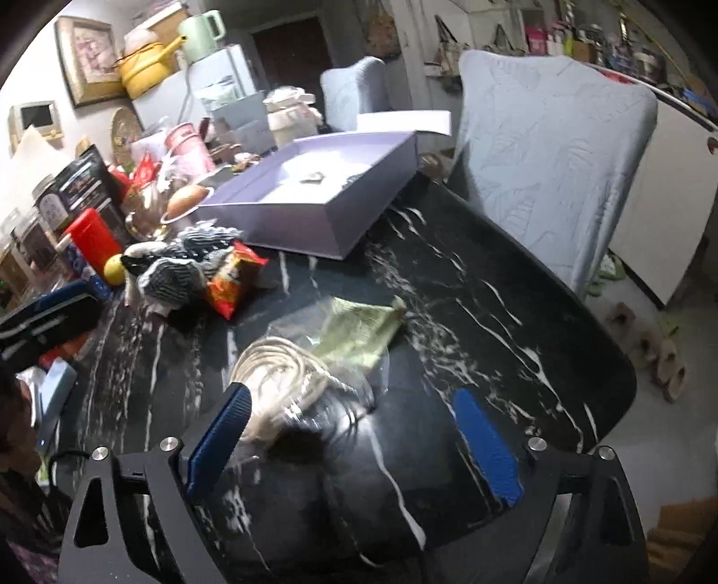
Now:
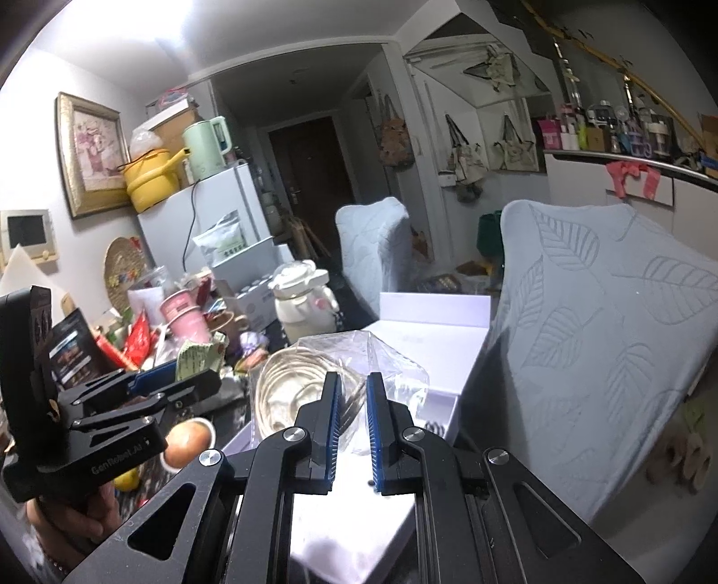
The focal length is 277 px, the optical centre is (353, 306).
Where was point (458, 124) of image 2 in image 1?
[447, 24]
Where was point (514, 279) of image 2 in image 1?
[471, 104]
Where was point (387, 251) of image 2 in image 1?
[363, 82]
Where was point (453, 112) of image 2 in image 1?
[442, 14]
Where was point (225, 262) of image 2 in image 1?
[223, 106]
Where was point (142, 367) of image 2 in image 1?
[146, 189]
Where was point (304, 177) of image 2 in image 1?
[289, 72]
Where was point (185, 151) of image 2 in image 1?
[182, 37]
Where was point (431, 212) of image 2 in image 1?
[415, 98]
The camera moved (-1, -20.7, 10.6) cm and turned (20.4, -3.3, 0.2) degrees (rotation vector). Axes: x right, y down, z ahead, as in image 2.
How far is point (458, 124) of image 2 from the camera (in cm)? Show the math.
Match in image 1: (447, 24)
Lens distortion: too large to triangulate
Estimated depth ≈ 159.8 cm
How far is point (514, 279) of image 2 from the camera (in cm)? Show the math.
Match in image 1: (471, 104)
Lens distortion: too large to triangulate
Estimated depth ≈ 43.8 cm
